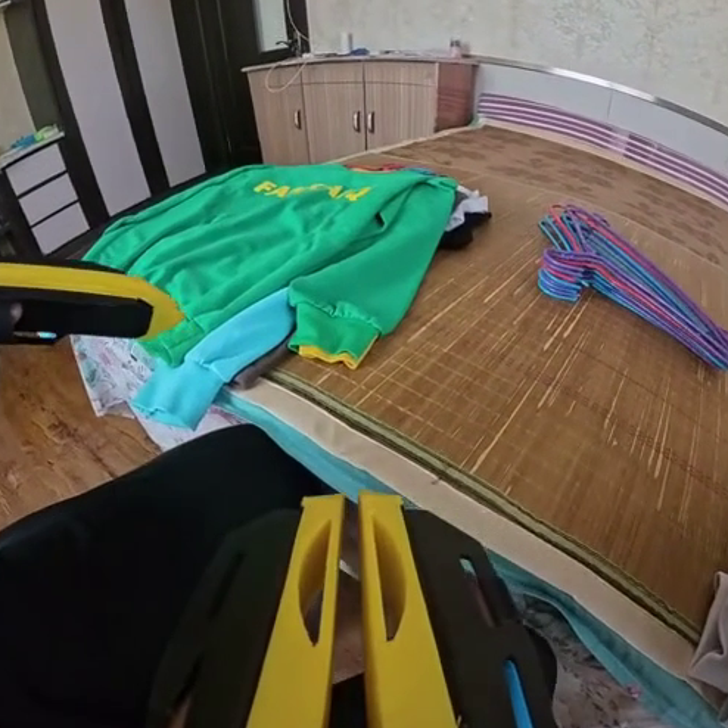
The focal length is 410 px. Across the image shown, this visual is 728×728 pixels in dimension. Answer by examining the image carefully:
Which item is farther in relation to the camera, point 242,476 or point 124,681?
point 242,476

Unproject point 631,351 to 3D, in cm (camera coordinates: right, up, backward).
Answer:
(35.5, 3.9, -50.4)

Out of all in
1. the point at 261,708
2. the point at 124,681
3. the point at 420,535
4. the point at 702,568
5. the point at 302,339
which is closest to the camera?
the point at 261,708

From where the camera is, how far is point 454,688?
5.4cm

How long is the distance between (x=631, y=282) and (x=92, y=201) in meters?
2.897

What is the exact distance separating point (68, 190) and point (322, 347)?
8.858ft

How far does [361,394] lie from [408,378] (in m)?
0.055

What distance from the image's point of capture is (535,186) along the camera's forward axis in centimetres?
108.0

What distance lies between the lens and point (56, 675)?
0.167 m

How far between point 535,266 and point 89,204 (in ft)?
8.983

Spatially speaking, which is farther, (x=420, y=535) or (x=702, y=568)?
(x=702, y=568)

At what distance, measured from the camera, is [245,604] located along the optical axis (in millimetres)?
69

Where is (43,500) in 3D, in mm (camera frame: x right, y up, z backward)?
(-951, -326, -953)

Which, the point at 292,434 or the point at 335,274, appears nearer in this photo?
the point at 292,434

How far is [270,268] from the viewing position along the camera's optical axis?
0.577 metres

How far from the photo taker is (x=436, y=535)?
9.3 cm

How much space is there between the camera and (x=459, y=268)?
63.6 cm

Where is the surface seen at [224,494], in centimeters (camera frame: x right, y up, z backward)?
(-11.8, -10.4, -32.1)

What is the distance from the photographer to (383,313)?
504mm

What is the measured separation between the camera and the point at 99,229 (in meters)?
2.419

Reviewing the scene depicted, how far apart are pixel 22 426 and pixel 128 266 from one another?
42.26 inches

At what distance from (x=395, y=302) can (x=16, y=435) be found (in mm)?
1449

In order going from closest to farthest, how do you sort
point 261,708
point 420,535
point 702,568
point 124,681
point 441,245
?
point 261,708 < point 420,535 < point 124,681 < point 702,568 < point 441,245
